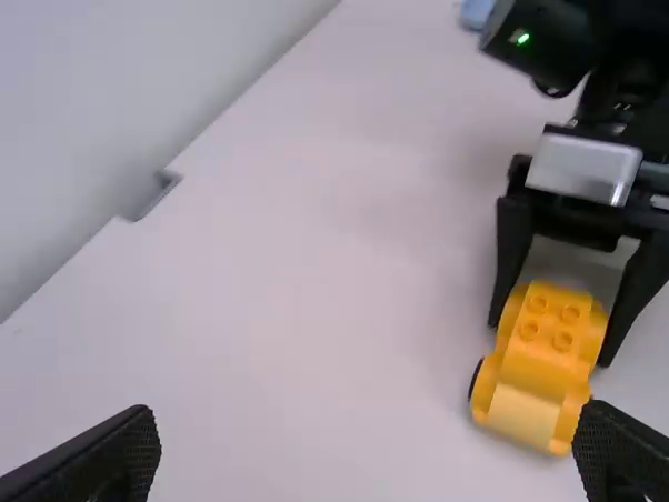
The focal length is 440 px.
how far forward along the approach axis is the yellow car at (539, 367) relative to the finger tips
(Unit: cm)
about 10.4 centimetres
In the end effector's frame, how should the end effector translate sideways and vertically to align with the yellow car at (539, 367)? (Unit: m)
right: 0.087 metres and down: 0.067 metres
